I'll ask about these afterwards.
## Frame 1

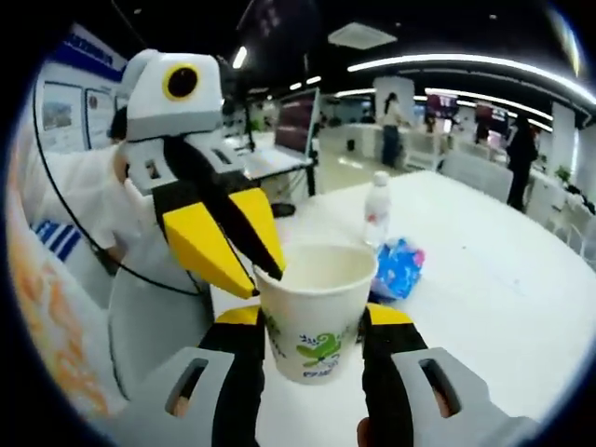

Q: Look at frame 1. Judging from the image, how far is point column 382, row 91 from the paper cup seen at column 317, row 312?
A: Best guess: 5.37 m.
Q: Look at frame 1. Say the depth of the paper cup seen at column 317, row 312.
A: About 0.07 m.
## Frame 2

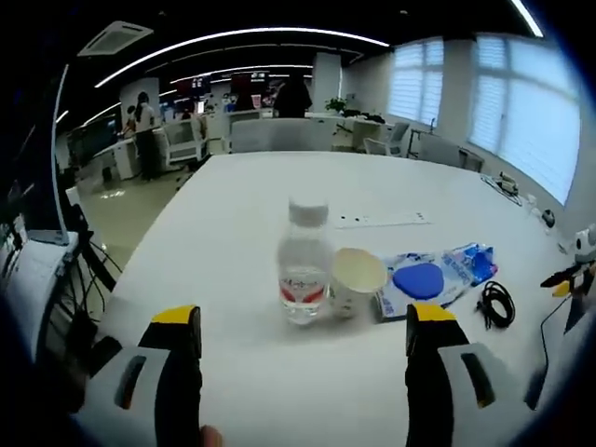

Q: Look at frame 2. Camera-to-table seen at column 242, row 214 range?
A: Close to 0.45 m.
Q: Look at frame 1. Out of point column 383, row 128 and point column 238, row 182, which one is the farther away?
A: Point column 383, row 128, it's more distant.
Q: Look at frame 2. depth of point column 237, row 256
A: Roughly 0.34 m.
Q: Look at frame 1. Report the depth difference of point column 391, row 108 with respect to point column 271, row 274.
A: Approximately 2.95 m.
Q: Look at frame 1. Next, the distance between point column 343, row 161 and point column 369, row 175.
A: About 1.05 m apart.
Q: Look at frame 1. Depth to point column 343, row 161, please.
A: About 4.21 m.
